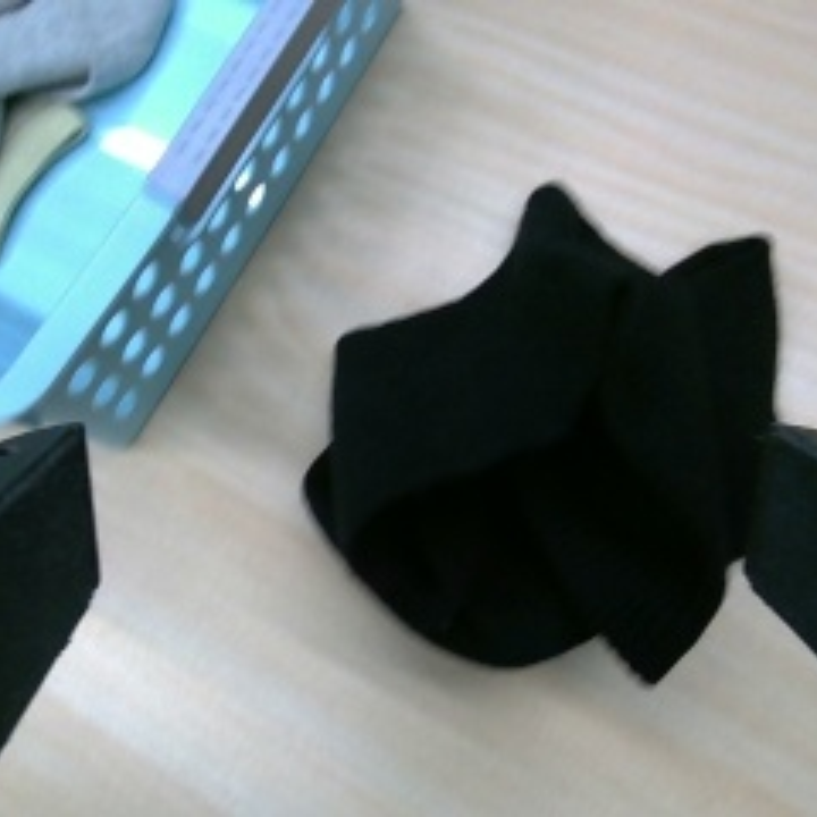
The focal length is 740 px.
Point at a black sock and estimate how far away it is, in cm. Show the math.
Location: (549, 451)
Endpoints: (520, 665), (571, 198)
Span in pixels = √((571 - 520)² + (665 - 198)²) = 470 px
True span ≈ 14.4 cm
Depth = focal length · true span / span in pixels = 740 · 14.4 / 470 = 22.7 cm
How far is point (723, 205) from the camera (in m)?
0.239
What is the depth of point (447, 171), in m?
0.252
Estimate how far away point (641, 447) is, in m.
0.206
